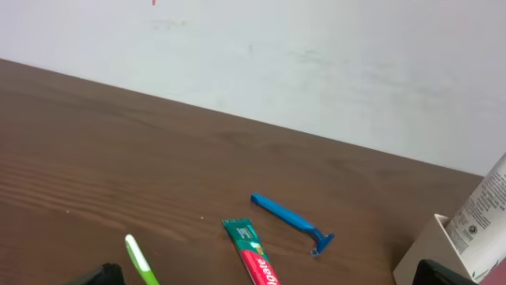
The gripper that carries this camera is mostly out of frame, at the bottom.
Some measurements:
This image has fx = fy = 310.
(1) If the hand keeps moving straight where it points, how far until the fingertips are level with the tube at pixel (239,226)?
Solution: 20.2 cm
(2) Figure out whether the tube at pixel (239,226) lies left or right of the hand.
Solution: left
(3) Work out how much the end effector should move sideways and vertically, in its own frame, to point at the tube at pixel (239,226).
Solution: left by 2.4 cm, then down by 13.1 cm
